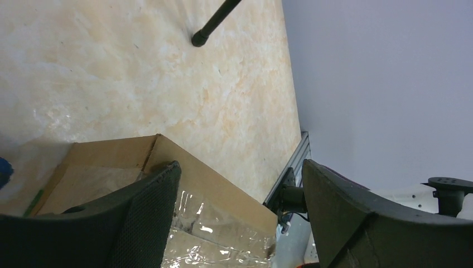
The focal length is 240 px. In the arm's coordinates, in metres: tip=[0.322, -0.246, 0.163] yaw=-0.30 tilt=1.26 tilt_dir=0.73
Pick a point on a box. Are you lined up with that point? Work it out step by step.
Box: pixel (222, 231)
Going straight down, the gripper lands at: (196, 164)
Error right in the picture: about 0.028 m
Error up in the picture: about -0.052 m
Picture right, in the arm's axes = (cos(yaw), sin(yaw)) = (cos(-0.30), sin(-0.30)) = (0.955, -0.296)
Picture up, in the arm's axes = (-sin(yaw), cos(yaw)) = (0.296, 0.955)
Move = error right * picture right + error up * picture up = 0.028 * (0.955, -0.296) + (-0.052) * (0.296, 0.955) = (0.011, -0.058) m
Target = tip + move = (0.322, -0.246) + (0.011, -0.058) = (0.333, -0.304) m
Length of the move = sqrt(0.011^2 + (-0.058)^2) = 0.059 m
Lined up (within 0.02 m)? 0.059 >= 0.02, so no
